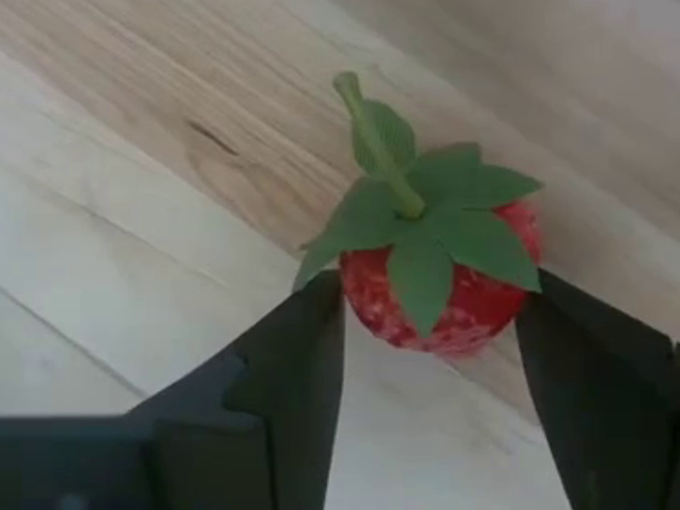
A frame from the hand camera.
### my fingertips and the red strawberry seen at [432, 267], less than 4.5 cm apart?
Yes

